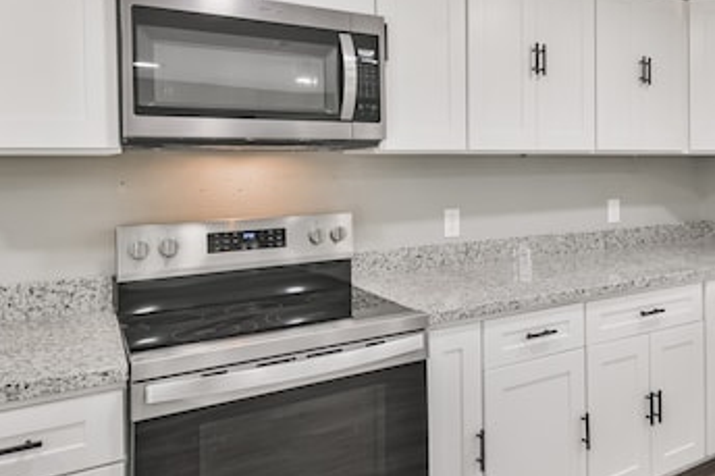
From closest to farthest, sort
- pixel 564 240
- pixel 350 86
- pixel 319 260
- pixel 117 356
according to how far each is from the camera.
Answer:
pixel 117 356, pixel 350 86, pixel 319 260, pixel 564 240

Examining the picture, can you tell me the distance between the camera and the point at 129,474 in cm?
163

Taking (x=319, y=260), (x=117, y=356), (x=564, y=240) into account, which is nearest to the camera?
(x=117, y=356)

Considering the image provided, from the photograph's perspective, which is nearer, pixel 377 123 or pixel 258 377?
pixel 258 377

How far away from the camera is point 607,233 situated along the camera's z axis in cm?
305

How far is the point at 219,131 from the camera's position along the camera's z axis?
6.05 feet

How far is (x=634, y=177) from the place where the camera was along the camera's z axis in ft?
10.4

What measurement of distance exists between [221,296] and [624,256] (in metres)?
1.88

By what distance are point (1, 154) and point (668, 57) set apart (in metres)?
2.70

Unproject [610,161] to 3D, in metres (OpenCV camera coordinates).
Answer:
(1.32, -0.40, 3.07)

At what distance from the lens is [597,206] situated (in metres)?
3.05

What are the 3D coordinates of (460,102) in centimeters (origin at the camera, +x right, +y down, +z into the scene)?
(39, -51, 227)

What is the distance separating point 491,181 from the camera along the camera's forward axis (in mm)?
2759

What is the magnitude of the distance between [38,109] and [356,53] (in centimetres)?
89

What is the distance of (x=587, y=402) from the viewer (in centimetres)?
227

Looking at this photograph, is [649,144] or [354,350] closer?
[354,350]

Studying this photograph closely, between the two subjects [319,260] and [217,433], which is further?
[319,260]

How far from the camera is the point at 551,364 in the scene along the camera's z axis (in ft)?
7.14

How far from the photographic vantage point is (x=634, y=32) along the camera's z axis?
8.70 feet

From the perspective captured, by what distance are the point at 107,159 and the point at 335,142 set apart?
0.74 meters

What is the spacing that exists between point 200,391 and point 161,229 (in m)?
0.68

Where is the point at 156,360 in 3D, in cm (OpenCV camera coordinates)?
(-46, 28, 160)

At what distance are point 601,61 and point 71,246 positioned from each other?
2.16 metres
